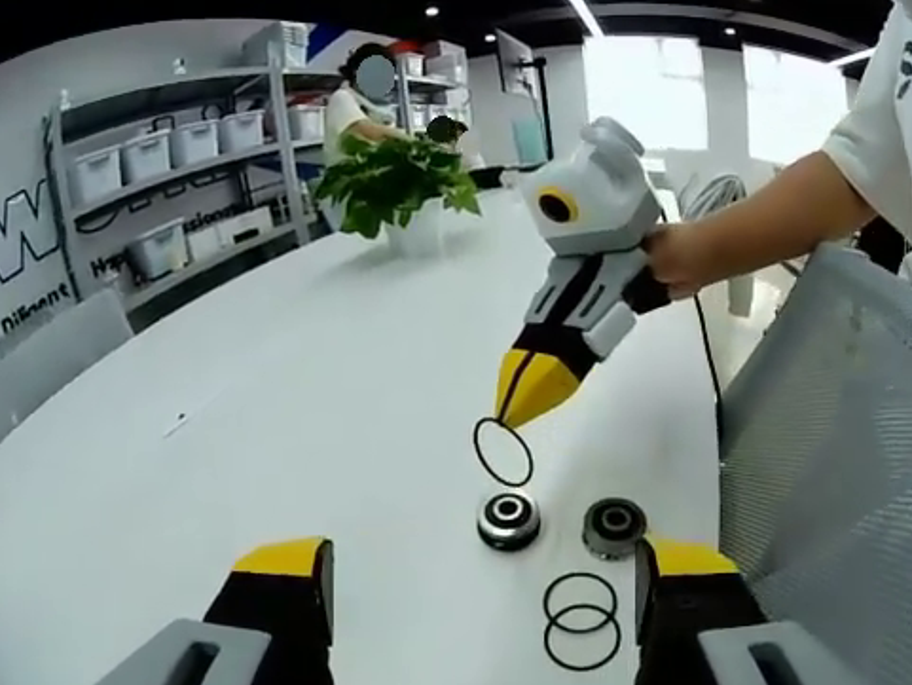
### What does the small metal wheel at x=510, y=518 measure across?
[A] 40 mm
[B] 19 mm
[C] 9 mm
A

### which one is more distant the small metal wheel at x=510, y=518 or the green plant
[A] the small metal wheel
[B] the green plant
B

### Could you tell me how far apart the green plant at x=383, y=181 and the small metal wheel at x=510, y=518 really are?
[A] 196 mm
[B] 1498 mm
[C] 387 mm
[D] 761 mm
D

